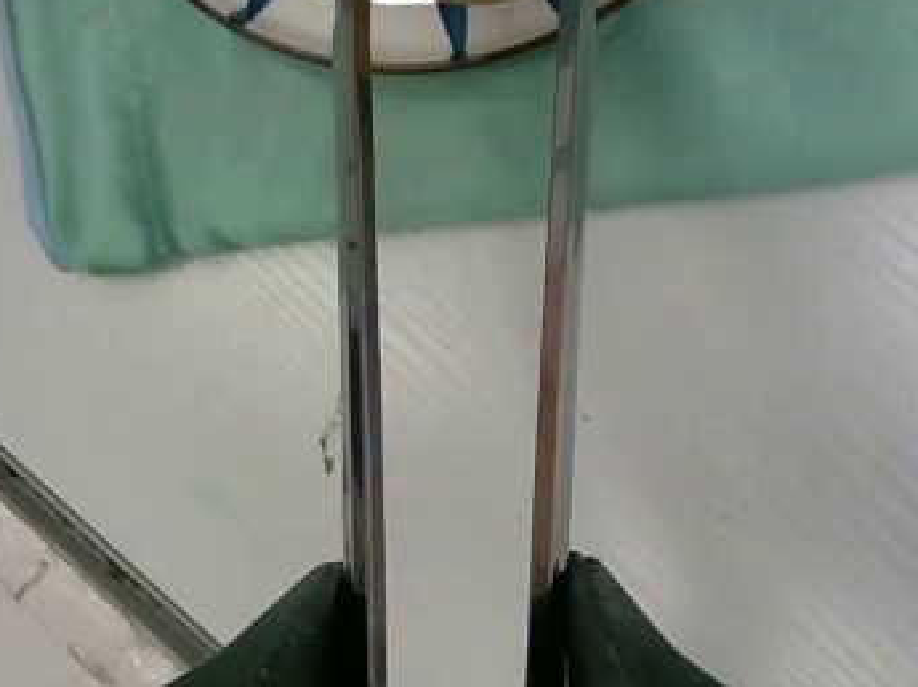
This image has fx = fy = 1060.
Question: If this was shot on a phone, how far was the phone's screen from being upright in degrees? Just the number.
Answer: 74

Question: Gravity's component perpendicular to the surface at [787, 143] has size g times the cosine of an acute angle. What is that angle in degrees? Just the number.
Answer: 3

